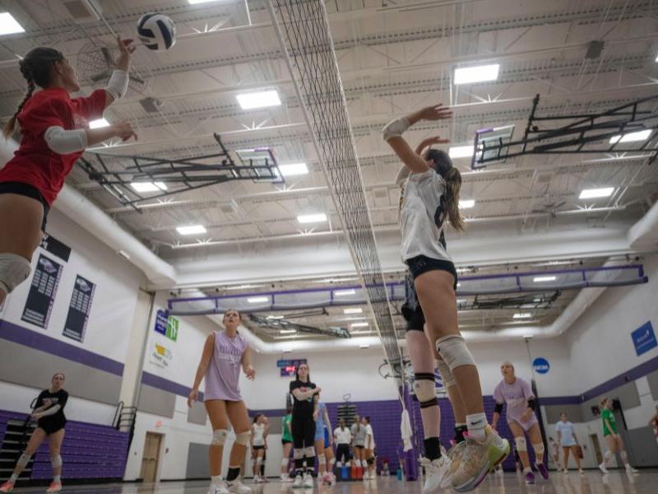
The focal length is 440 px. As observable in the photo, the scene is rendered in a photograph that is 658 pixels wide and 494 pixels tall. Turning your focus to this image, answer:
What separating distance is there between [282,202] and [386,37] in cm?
645

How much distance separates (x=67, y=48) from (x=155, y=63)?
71.5 inches

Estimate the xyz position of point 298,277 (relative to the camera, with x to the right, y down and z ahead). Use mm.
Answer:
(-1076, 1067, 15649)

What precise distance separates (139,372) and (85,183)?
6733 mm

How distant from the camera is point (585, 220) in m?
16.0

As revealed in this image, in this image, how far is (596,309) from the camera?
19998mm

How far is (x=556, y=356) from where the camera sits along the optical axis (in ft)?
79.2

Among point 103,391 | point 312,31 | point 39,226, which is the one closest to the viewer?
point 39,226

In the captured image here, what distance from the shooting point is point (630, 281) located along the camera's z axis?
45.3ft

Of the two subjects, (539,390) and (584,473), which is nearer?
(584,473)

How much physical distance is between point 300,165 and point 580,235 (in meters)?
9.56

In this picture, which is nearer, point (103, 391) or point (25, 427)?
point (25, 427)

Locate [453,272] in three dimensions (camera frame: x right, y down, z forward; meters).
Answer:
(0.76, 0.15, 2.71)

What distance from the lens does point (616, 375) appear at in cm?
1838

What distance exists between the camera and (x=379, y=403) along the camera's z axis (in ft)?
79.6

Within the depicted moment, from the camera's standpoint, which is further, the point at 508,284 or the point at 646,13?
the point at 508,284

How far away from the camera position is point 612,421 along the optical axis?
40.6 feet

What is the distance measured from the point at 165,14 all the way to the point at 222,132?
10.4 feet

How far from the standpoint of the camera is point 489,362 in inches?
963

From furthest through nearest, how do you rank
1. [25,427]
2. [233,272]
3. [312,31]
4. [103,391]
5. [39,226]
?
[233,272] > [103,391] > [25,427] > [312,31] > [39,226]

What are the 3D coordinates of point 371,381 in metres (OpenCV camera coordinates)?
(2.37, 7.57, 24.93)

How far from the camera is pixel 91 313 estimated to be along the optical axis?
13.3 metres

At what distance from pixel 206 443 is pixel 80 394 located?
28.3 ft
